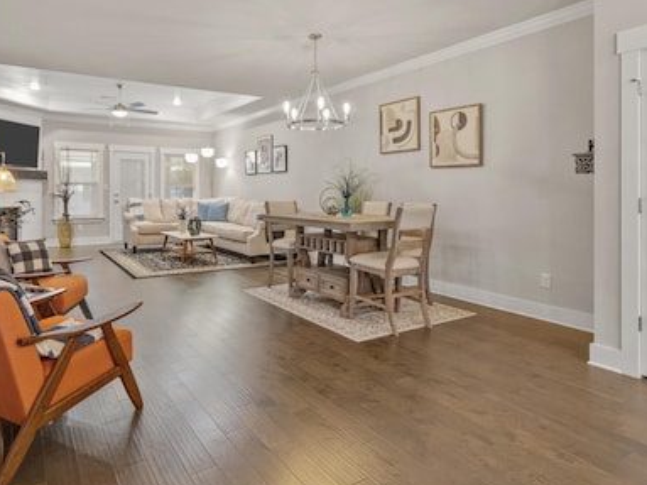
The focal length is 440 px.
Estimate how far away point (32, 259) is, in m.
3.464
